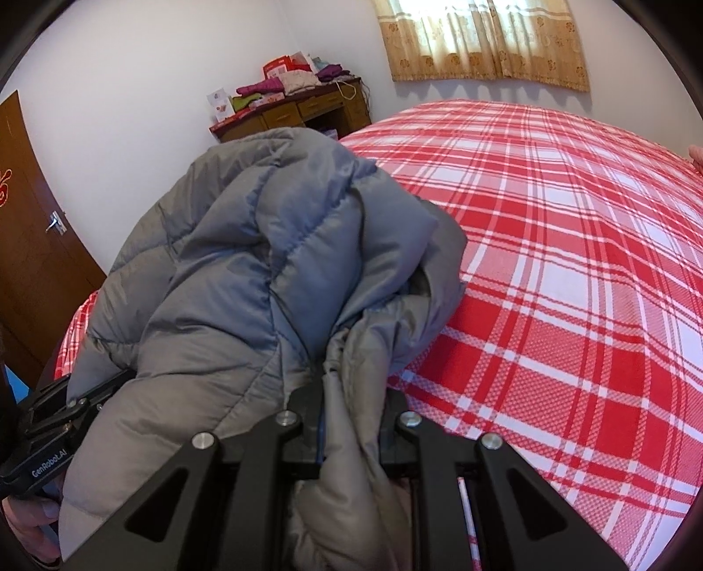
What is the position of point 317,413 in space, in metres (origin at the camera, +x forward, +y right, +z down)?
(0.080, -0.008, 0.036)

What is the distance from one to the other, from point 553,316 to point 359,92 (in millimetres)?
2406

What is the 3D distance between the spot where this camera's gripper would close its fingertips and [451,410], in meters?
0.07

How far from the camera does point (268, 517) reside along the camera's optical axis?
0.04 meters

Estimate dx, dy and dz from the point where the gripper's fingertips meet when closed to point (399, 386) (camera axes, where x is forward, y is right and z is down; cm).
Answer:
(2.8, 3.3, 1.6)

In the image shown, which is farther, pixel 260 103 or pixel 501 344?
pixel 260 103

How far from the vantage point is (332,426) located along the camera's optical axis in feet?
0.25

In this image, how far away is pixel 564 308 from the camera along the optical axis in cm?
15.0

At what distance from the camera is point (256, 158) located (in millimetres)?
126

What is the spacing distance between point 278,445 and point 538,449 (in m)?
0.14

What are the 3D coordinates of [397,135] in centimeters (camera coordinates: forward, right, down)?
(53.0, 12.7, -37.7)

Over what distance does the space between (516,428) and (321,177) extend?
0.544 ft

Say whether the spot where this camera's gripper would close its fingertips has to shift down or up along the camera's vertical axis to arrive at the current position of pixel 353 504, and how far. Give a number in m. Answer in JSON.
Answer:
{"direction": "down", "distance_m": 0.018}

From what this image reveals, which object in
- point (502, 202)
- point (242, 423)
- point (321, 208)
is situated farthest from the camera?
point (502, 202)

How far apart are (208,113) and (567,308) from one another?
2243 mm

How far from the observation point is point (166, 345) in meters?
0.10

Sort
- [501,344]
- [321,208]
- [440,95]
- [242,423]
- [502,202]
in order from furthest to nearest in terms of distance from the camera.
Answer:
[440,95] > [502,202] > [501,344] > [321,208] > [242,423]

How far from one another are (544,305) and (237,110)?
2006 millimetres

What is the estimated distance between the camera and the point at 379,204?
4.49 inches

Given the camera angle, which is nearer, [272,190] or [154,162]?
[272,190]

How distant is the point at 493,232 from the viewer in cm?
22.7

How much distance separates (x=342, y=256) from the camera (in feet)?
0.36

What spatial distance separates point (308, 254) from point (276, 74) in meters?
2.40

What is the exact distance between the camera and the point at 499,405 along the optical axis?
129 millimetres

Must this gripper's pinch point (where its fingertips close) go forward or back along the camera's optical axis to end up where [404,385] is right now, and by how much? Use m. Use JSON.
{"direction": "forward", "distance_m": 0.027}

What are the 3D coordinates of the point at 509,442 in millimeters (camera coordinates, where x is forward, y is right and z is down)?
(112, 92, 78)

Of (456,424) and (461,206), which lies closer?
(456,424)
